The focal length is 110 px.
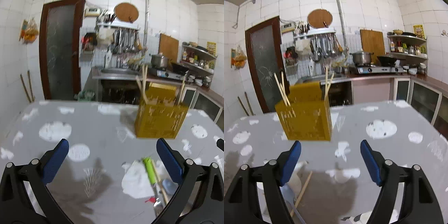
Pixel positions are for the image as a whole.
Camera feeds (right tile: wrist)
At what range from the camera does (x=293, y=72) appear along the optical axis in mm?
1418

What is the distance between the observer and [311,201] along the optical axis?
0.504ft

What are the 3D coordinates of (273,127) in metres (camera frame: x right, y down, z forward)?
(-0.269, 0.065, 0.399)

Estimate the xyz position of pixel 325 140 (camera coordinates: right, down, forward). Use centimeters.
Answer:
(-3.2, 8.6, 31.6)

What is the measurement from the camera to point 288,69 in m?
1.376

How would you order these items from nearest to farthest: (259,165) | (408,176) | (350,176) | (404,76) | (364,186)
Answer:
1. (408,176)
2. (364,186)
3. (350,176)
4. (259,165)
5. (404,76)

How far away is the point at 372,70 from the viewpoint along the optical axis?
1.099m

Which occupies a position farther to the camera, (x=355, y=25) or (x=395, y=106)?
(x=355, y=25)

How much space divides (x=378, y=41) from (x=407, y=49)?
0.528 meters

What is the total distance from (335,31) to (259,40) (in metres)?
1.171

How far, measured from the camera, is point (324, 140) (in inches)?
12.49

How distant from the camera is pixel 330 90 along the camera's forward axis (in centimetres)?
114.3

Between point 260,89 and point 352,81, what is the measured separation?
1469 millimetres

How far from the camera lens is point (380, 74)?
112.5 cm

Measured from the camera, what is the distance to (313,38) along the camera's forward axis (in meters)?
1.184

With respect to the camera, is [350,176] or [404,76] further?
[404,76]

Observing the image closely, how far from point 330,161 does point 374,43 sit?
1.794 m
